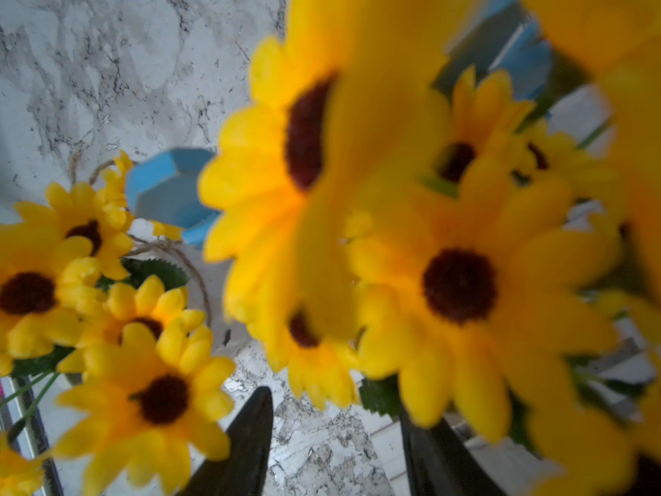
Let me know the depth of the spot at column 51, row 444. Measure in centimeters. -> Approx. 22.2 centimeters
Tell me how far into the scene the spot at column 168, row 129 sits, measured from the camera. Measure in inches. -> Approx. 9.2 inches
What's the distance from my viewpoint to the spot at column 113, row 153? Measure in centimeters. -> Approx. 23.4 centimeters
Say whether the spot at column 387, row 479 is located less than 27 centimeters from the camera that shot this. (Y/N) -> Y
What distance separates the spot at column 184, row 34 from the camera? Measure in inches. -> Approx. 9.4 inches
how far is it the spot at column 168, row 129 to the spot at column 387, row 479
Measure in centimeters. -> Approx. 31.1 centimeters
